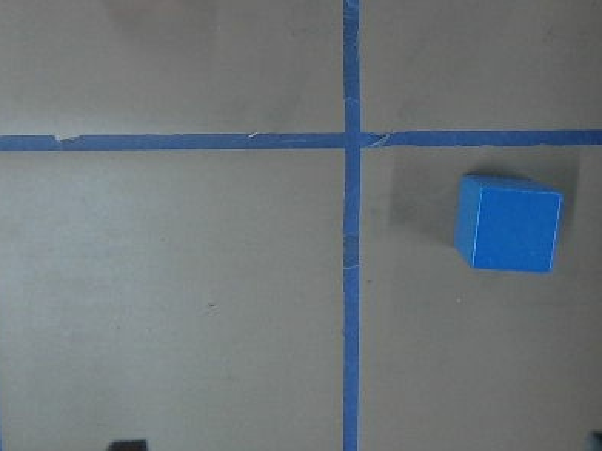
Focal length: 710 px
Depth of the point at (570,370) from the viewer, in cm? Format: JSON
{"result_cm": 49.0}

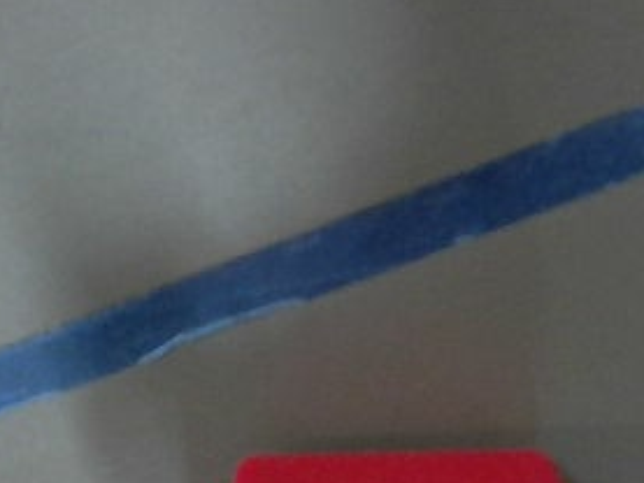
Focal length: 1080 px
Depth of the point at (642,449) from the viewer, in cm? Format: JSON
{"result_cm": 17.3}

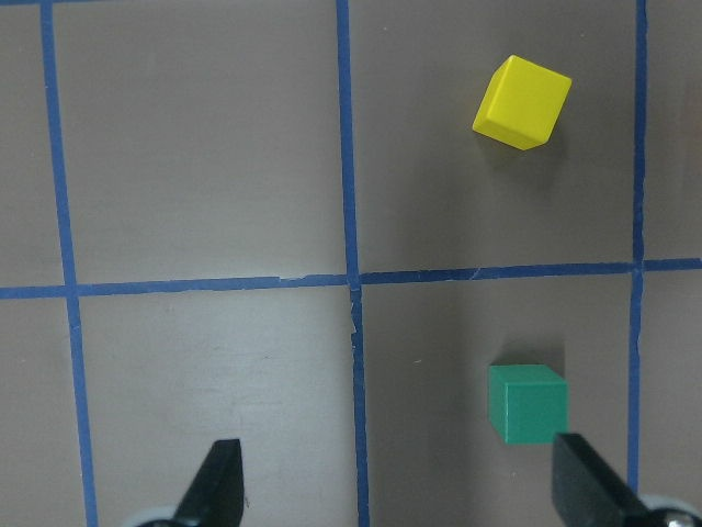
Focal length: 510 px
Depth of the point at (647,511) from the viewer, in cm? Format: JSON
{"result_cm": 11.0}

